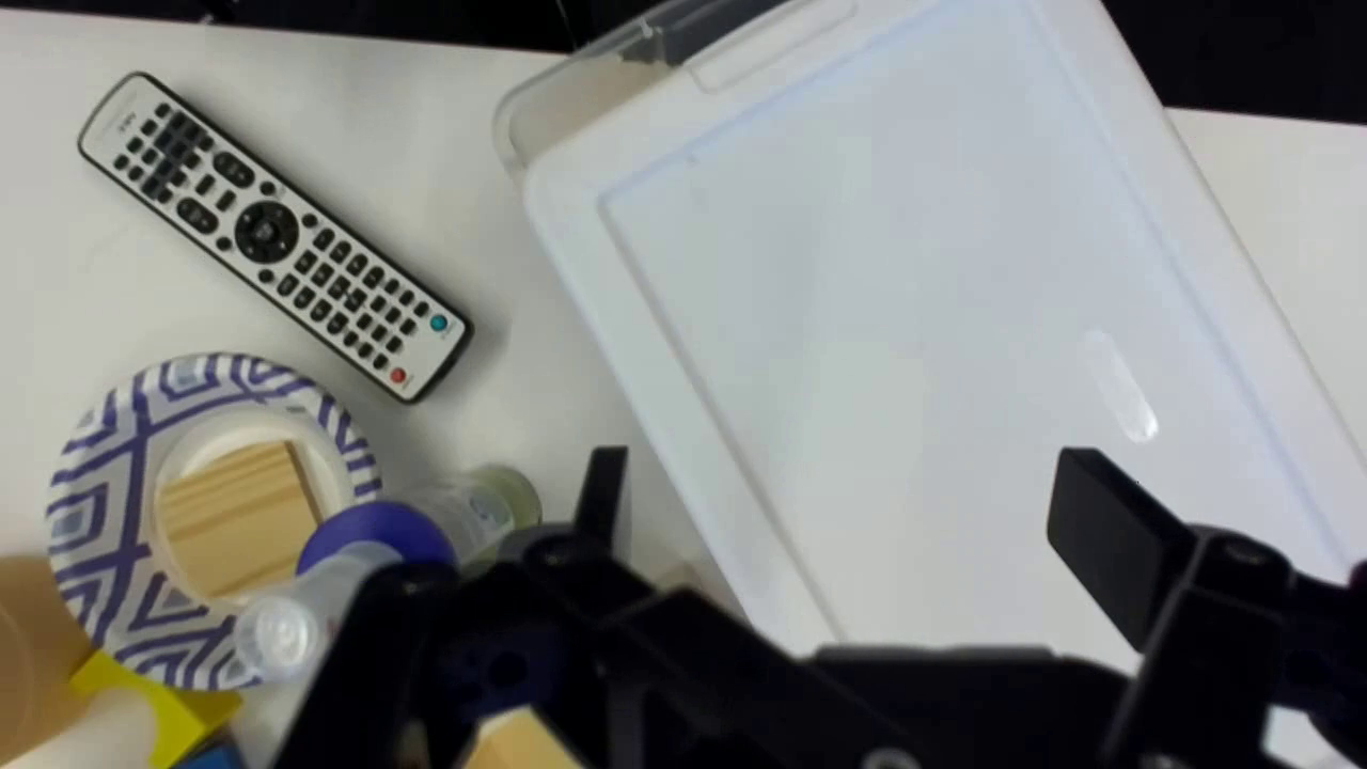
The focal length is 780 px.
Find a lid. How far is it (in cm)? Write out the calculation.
Position in the image: (913, 284)
Opposite edges: (669, 474), (1202, 183)
Size in pixels = √((1202 - 669)² + (474 - 183)²) = 607 px
Physical size ≈ 19.7 cm
Depth = focal length · physical size / size in pixels = 780 · 19.7 / 607 = 25.3 cm
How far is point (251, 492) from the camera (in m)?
0.36
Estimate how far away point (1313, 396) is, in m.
0.25
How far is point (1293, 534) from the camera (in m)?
0.25
